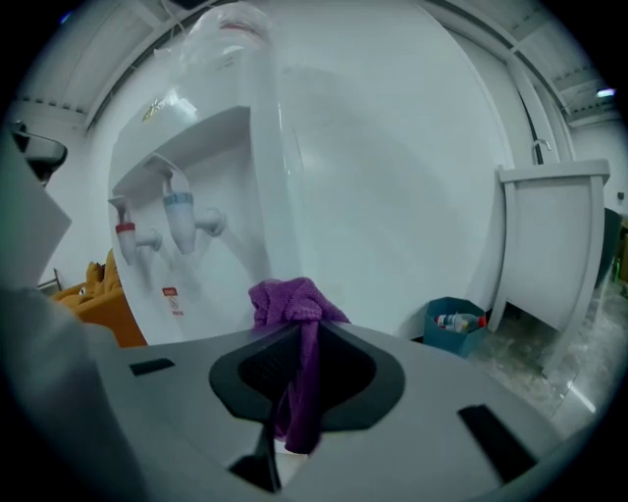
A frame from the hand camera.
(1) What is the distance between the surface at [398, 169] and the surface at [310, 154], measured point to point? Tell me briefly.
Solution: roughly 306 mm
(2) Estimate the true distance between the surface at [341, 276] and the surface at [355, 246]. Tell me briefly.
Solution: The distance is about 110 mm.
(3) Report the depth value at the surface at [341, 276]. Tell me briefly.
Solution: Looks like 481 mm.
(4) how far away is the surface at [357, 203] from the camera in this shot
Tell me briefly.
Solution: It's roughly 455 mm from the lens.
